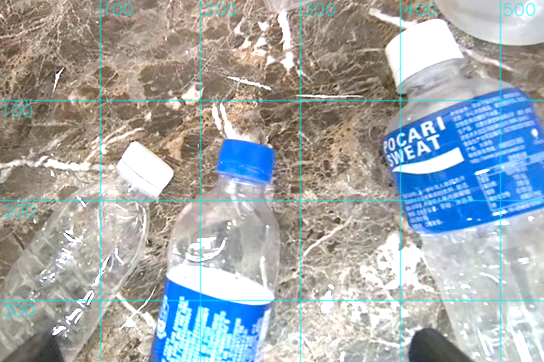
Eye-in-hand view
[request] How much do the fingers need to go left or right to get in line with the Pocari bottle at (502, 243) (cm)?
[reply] Right: 10.6 centimetres.
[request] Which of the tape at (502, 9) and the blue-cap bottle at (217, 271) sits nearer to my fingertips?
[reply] The blue-cap bottle.
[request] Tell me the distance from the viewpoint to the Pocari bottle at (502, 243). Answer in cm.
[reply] 14.0 centimetres.
